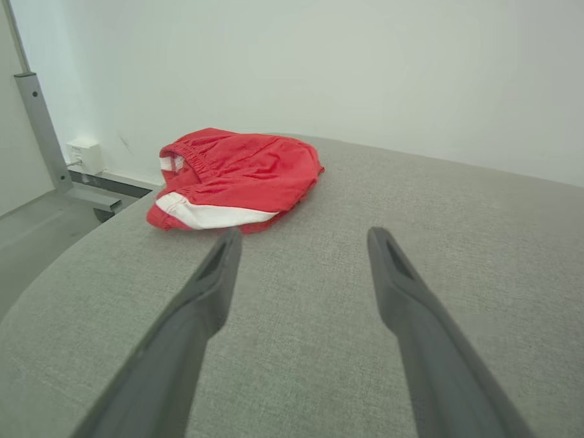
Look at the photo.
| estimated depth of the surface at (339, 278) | 0.25m |
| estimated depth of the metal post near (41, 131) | 0.78m |
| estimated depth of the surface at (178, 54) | 0.73m |
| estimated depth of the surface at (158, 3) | 0.69m |
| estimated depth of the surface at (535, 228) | 0.31m |
